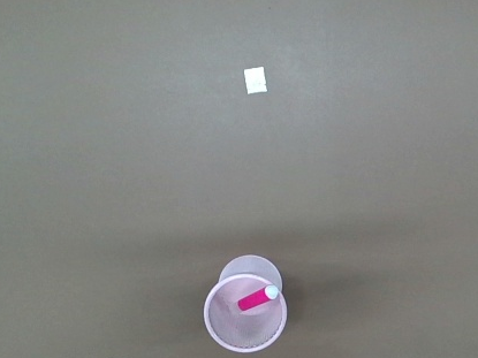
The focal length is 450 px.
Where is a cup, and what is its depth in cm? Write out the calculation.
Position in the image: (230, 325)
Edge pixels: (225, 346), (273, 265)
Span in pixels = sqrt((273 - 225)^2 + (346 - 265)^2) = 94 px
Real span ≈ 11.5 cm
Distance from the camera = focal length * real span / span in pixels = 450 * 11.5 / 94 = 55.1 cm
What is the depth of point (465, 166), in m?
0.570
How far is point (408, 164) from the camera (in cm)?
56.7
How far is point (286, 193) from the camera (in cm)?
56.5
